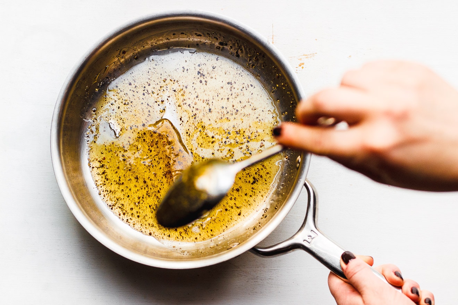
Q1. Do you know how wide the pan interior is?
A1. From the image, the width of the pan interior is estimated at 20.6 cm.

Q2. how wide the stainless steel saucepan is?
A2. Measured across, the stainless steel saucepan comes to 21.3 cm.

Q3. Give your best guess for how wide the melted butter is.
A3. To fit around the melted butter, the fingers should spread 16.6 cm.

